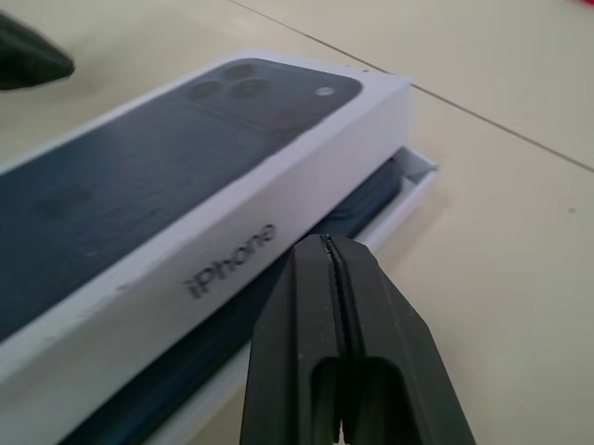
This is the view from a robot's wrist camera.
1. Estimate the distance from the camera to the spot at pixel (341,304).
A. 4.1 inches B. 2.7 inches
B.
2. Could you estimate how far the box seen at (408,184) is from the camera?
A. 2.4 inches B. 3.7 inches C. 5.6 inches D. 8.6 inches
C.
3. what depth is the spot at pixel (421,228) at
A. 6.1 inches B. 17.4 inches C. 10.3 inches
A.
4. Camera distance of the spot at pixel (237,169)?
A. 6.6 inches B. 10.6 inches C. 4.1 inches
C.
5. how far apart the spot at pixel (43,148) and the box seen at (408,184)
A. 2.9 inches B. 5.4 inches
B.
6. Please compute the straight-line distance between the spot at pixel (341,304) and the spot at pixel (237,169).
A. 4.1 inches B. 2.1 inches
B.
